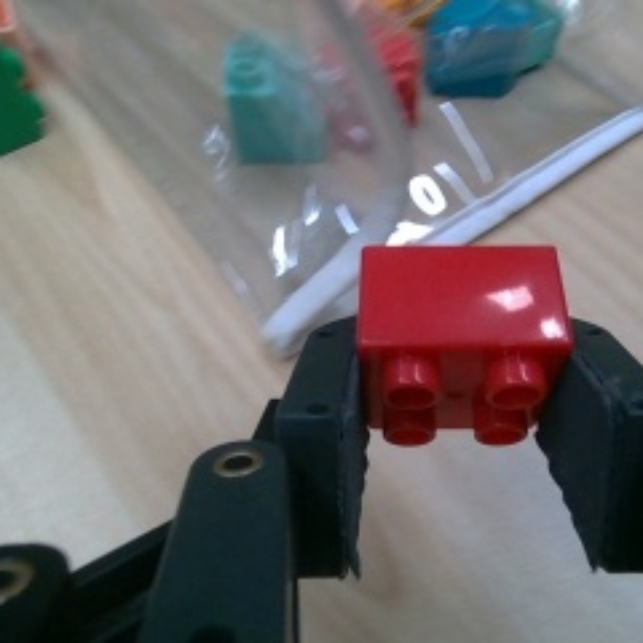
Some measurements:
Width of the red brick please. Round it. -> about 0.03 m
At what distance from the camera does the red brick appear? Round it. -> about 0.08 m
